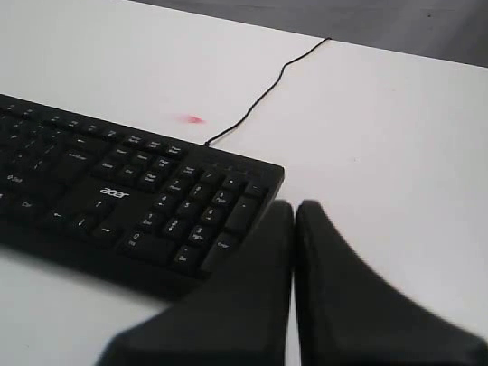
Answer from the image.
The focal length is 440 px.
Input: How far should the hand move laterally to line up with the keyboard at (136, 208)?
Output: left by 11.5 centimeters
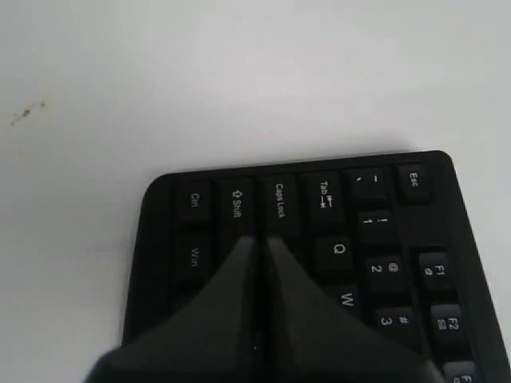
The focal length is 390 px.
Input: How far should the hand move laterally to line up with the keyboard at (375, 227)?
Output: right by 4.8 centimeters
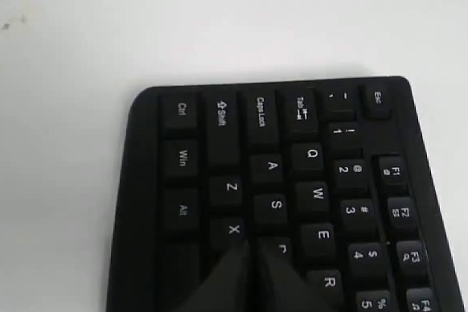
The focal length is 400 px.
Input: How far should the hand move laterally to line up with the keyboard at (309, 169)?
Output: right by 2.7 centimeters
